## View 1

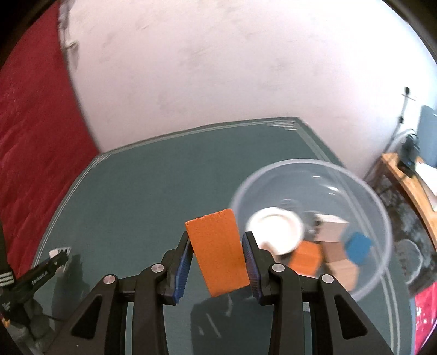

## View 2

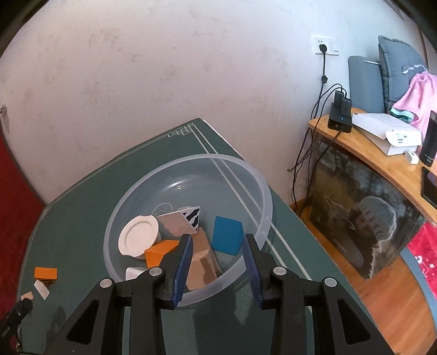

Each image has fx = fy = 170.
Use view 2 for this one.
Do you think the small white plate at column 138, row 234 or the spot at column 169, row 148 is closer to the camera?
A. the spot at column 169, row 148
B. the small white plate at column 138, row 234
B. the small white plate at column 138, row 234
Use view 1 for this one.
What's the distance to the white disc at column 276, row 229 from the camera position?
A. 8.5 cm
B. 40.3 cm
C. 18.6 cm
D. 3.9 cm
C. 18.6 cm
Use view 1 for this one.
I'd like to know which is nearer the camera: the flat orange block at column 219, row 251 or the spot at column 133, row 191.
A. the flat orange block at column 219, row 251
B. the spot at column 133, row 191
A. the flat orange block at column 219, row 251
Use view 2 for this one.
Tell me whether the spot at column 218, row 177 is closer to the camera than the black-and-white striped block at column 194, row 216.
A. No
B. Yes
A. No
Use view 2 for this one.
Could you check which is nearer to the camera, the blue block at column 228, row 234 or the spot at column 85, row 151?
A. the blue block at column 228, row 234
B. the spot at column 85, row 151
A. the blue block at column 228, row 234
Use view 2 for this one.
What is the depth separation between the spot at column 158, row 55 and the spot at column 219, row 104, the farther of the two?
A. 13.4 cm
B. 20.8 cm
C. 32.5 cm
A. 13.4 cm
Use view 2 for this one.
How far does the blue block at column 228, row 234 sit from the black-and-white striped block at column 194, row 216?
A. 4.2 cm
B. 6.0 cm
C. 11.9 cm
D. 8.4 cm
A. 4.2 cm
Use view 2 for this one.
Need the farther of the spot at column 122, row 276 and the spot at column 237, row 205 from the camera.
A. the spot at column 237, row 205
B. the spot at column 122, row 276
A. the spot at column 237, row 205
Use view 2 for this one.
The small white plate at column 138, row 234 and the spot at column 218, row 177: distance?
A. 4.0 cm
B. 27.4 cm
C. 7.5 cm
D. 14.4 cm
D. 14.4 cm
